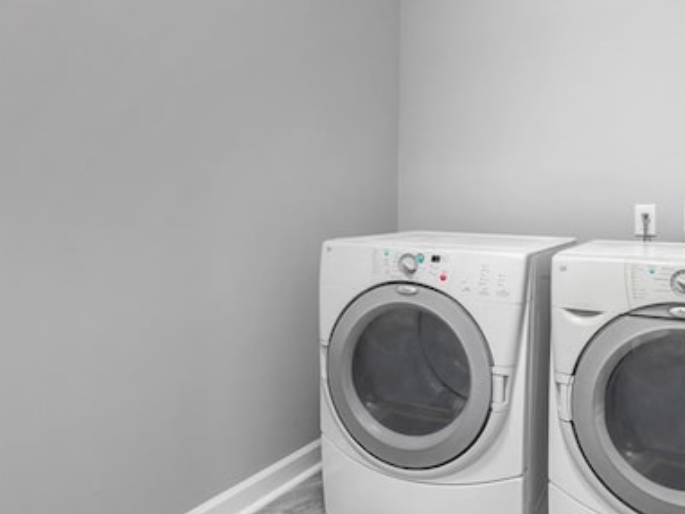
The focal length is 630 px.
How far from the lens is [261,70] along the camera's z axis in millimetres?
2040

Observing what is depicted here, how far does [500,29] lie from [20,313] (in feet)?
6.83

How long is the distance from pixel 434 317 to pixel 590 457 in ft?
1.73

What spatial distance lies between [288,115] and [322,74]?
279 millimetres

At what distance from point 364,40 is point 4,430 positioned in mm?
1900

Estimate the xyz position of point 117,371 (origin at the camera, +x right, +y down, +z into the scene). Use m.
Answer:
(-0.57, 0.29, 1.66)

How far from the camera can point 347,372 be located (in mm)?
1903

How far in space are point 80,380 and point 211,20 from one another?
41.7 inches

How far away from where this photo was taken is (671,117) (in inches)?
88.4

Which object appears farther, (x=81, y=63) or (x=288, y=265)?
(x=288, y=265)

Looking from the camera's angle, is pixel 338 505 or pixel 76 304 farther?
pixel 338 505

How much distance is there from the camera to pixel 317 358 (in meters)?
2.41

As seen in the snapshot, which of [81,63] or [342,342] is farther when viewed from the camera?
[342,342]

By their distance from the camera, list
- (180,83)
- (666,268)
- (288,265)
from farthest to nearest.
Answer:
(288,265) > (180,83) > (666,268)

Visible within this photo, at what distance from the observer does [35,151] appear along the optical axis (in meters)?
1.42

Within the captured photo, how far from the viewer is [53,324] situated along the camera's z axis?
1504 millimetres

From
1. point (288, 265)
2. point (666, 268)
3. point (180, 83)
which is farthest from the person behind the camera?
point (288, 265)

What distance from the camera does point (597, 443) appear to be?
1546mm

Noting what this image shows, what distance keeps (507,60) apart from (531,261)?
1.23 meters

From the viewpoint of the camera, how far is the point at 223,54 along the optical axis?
6.21 feet

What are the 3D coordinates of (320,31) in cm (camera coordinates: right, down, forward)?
(-8, -85, 231)

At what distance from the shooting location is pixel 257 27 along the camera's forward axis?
2.01 meters

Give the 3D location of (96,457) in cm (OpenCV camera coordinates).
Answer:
(-61, 49, 163)
